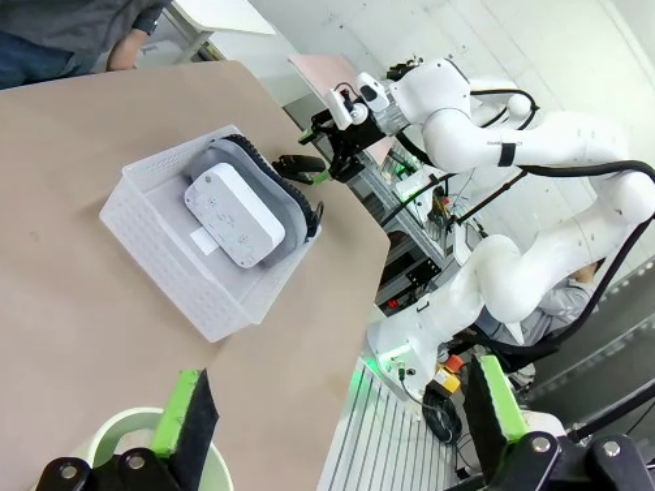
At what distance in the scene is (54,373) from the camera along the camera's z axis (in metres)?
0.34

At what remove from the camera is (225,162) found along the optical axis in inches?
24.37

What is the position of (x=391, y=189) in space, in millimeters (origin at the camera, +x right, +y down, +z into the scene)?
(268, -233, 1956)

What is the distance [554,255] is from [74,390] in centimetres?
84.9

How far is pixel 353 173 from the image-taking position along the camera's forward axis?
891 millimetres

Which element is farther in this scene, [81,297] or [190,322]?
[190,322]

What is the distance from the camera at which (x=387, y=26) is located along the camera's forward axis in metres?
3.01

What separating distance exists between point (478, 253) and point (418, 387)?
1.105 ft

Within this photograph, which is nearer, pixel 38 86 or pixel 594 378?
pixel 38 86

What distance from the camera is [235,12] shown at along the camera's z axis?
4.238 ft

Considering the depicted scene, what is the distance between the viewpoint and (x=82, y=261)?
429 millimetres

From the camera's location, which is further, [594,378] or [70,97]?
[594,378]

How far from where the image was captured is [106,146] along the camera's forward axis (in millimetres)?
545

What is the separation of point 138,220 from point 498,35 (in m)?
3.04

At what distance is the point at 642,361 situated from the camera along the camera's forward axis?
289.6 centimetres

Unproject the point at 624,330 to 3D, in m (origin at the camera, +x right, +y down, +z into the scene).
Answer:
(2.346, 0.678, 3.182)

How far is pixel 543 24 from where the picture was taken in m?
2.67

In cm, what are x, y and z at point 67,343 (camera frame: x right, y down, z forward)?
(-22.8, 8.8, 36.6)

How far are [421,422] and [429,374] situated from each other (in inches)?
4.73

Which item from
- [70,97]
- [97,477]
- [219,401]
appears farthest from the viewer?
[70,97]

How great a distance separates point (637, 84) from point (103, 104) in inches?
129.50

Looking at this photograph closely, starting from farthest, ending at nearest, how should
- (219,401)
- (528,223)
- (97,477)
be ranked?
1. (528,223)
2. (219,401)
3. (97,477)

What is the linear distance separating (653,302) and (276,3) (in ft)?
12.08
